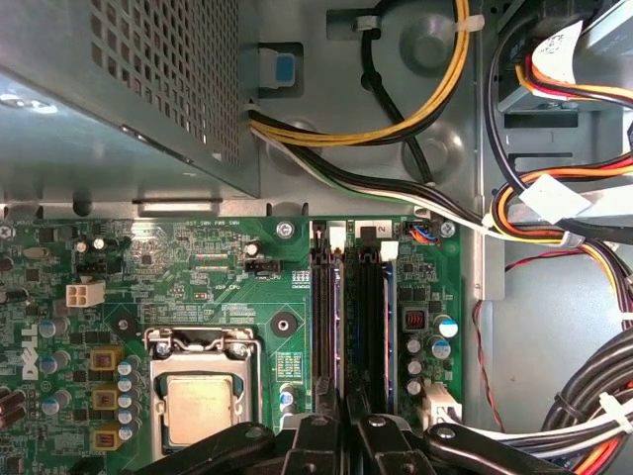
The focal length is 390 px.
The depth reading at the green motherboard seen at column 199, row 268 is 18.0 cm.
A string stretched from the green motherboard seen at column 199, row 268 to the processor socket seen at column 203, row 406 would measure 6.2 cm.
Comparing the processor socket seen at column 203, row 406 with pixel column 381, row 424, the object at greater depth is the processor socket seen at column 203, row 406.
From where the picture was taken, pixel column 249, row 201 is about 18.6 cm away.
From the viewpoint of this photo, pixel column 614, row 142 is 17.7 cm away.
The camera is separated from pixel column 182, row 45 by 9.2 cm.
